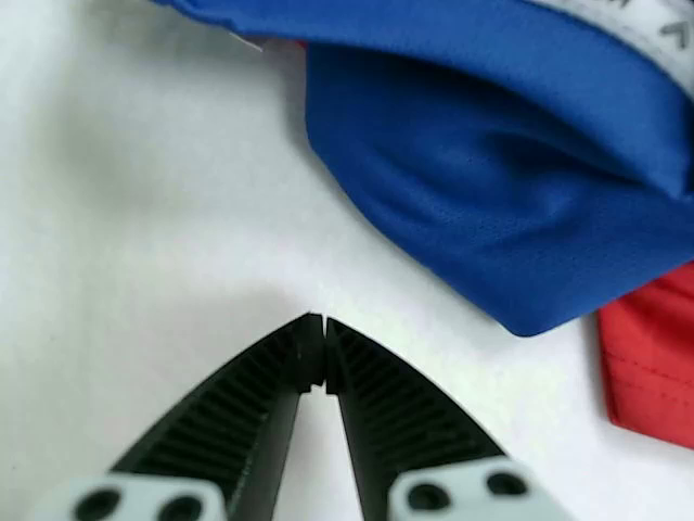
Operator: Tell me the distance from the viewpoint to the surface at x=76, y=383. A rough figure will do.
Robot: 17 centimeters
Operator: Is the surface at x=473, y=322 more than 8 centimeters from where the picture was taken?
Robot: yes
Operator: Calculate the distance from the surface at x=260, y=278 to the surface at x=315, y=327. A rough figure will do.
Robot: 5 centimeters
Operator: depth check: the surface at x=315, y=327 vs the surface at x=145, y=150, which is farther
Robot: the surface at x=145, y=150
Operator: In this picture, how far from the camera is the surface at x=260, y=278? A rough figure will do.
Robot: 17 centimeters
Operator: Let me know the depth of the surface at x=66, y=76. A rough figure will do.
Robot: 18 centimeters
